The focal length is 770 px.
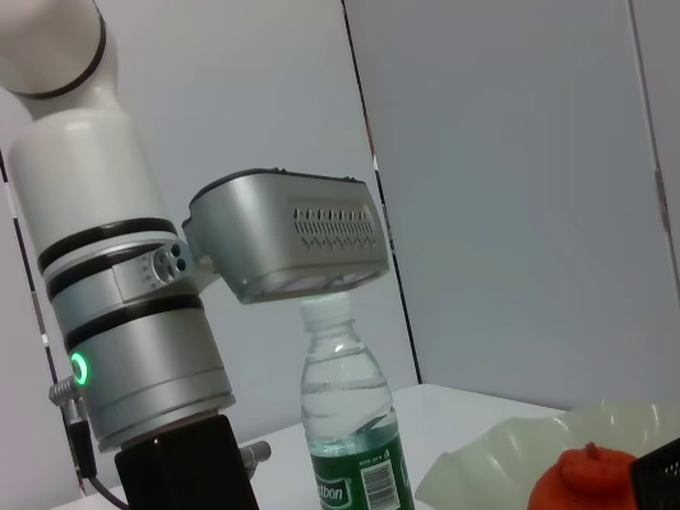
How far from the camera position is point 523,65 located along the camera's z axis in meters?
0.69

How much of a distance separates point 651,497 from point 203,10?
74.0 centimetres

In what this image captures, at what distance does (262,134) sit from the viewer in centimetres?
89.9

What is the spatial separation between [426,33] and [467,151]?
13.1cm

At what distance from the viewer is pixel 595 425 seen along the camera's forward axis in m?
0.54

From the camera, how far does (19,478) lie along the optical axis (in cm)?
79.2

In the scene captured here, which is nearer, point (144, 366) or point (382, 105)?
point (144, 366)

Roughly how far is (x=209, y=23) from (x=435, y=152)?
11.45 inches

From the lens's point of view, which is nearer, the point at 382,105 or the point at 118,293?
the point at 118,293

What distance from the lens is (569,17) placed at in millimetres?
635

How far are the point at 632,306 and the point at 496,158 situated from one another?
0.652 ft

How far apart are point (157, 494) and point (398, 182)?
66.0 cm

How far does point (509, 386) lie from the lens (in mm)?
811

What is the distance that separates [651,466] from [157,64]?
0.70 m

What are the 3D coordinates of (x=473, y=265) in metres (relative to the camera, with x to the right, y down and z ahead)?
(0.143, 0.012, 0.822)

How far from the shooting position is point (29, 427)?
2.622 ft

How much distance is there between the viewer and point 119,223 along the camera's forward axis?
1.050 feet

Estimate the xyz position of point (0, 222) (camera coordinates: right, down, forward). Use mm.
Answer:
(-338, -32, 793)

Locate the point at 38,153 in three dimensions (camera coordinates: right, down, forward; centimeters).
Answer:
(-12.3, -4.1, 32.5)

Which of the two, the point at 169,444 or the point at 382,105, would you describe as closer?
the point at 169,444

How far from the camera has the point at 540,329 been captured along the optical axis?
0.75 m

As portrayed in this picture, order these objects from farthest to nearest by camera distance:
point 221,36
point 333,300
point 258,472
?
point 221,36 > point 258,472 > point 333,300

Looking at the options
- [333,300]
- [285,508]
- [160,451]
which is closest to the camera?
[160,451]
